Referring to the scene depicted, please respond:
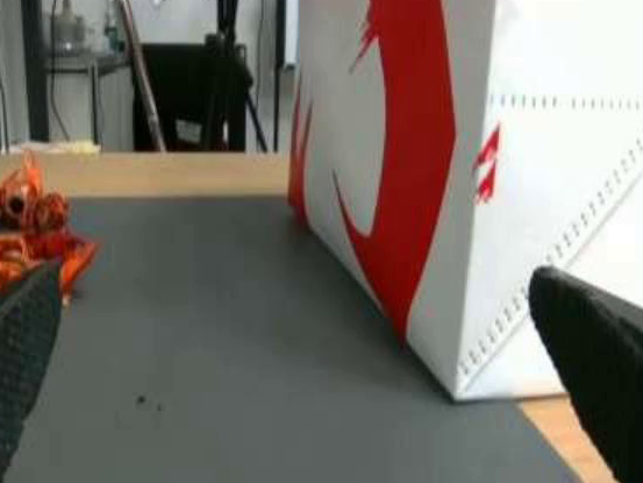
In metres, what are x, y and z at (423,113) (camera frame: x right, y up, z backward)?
(0.045, 0.043, -0.262)

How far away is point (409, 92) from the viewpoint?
27.2 centimetres

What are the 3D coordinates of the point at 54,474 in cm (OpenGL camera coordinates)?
(-9.6, -6.3, -19.0)

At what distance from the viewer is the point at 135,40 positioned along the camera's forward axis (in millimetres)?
2466

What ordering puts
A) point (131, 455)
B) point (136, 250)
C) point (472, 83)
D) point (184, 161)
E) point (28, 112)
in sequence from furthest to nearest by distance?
point (28, 112) > point (184, 161) > point (136, 250) > point (472, 83) > point (131, 455)

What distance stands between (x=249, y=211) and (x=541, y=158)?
30.7 centimetres

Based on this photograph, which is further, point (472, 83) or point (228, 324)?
point (228, 324)

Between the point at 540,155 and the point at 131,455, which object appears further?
the point at 540,155

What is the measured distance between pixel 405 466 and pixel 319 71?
0.223 metres

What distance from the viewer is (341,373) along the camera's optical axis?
0.266 metres

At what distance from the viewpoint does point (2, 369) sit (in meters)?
0.090

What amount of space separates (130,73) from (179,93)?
0.236 metres

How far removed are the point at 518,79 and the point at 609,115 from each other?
0.045 metres

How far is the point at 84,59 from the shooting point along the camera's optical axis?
1.709 meters

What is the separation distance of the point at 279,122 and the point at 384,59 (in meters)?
2.422

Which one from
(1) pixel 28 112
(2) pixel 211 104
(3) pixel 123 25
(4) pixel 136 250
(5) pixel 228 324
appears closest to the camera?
(5) pixel 228 324

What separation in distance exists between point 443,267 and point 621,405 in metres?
0.150

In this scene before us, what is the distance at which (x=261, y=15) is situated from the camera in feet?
8.353

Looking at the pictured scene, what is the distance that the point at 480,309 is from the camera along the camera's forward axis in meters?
0.241

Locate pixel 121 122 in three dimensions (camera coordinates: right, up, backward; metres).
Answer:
(-0.875, 0.389, -2.363)

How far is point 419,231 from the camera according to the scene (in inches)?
10.59

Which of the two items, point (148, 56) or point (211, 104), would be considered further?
point (148, 56)

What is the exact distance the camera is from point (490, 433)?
9.16 inches
